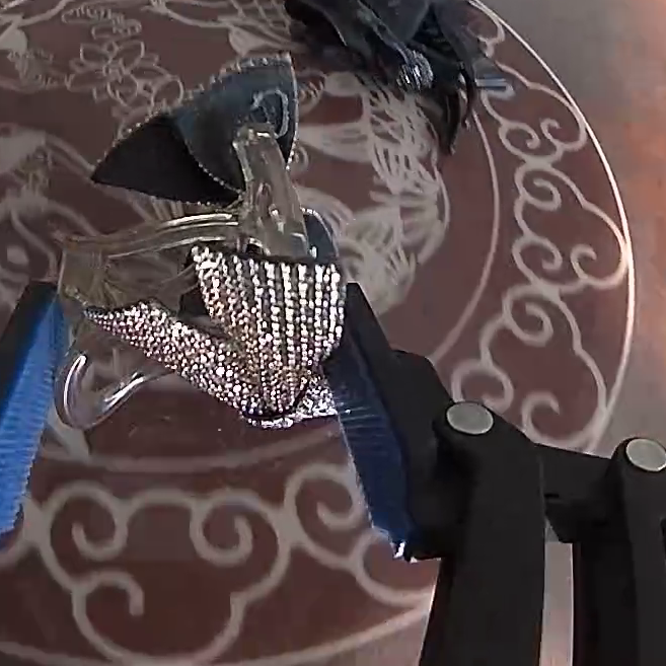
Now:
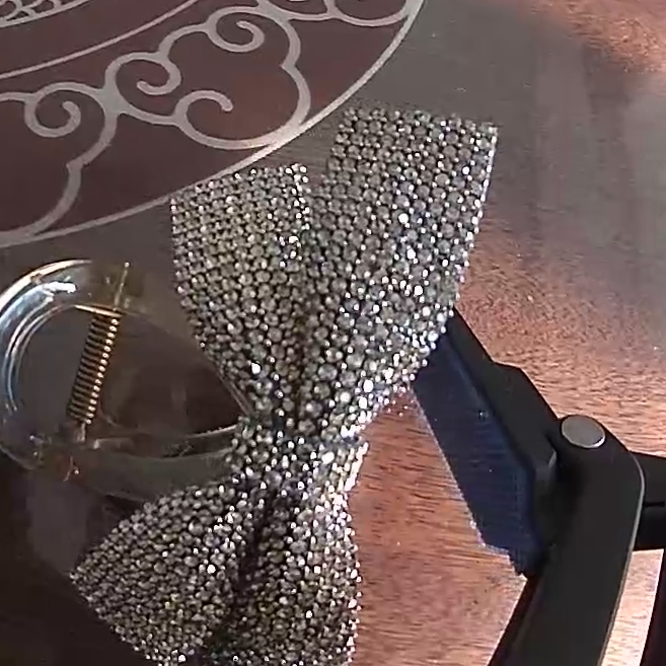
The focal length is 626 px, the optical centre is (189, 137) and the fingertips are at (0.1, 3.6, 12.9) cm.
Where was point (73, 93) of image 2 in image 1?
[247, 508]
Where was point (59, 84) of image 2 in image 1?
[232, 492]
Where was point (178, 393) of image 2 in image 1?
out of view
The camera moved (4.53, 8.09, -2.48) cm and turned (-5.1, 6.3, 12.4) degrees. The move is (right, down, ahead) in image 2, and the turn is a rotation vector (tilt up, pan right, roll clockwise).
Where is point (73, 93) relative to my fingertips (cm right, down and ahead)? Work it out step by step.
Match in image 1: (247, 508)
Lens distortion: too large to triangulate
Estimated depth ≈ 15.6 cm
Right of the camera = (x − centre x) × depth ÷ focal length = (73 − 189) × 15.6 ÷ 626 = -2.9 cm
Down from the camera = (y − centre y) × depth ÷ focal length = (93 − 137) × 15.6 ÷ 626 = -1.1 cm
Offset = (right, down, depth) − fingertips = (-2.9, -1.1, 15.6) − (0.1, 3.6, 12.9) = (-3.0, -4.7, 2.7) cm
Between the fingers? no
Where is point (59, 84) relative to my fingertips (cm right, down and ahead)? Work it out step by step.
Match in image 1: (232, 492)
Lens distortion: too large to triangulate
Estimated depth ≈ 15.8 cm
Right of the camera = (x − centre x) × depth ÷ focal length = (59 − 189) × 15.8 ÷ 626 = -3.3 cm
Down from the camera = (y − centre y) × depth ÷ focal length = (84 − 137) × 15.8 ÷ 626 = -1.3 cm
Offset = (right, down, depth) − fingertips = (-3.3, -1.3, 15.8) − (0.1, 3.6, 12.9) = (-3.4, -4.9, 2.9) cm
Between the fingers? no
